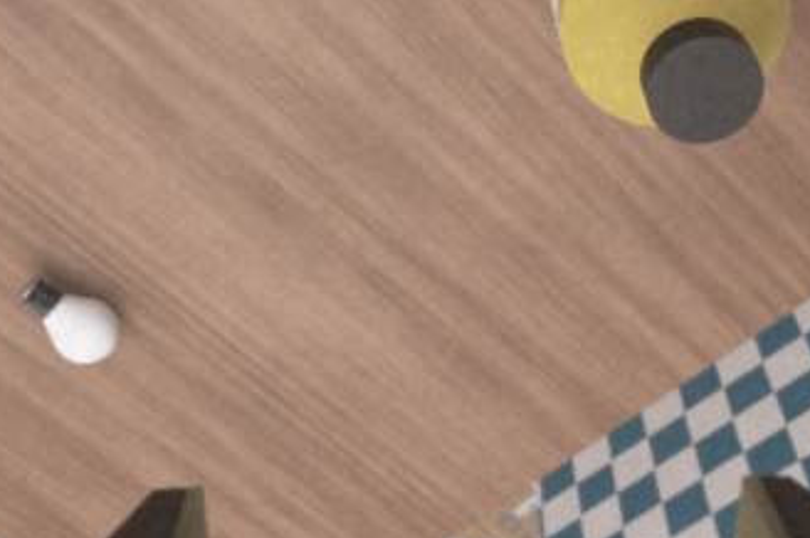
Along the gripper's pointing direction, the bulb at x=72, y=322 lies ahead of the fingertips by 32.6 cm.
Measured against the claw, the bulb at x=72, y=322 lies left.
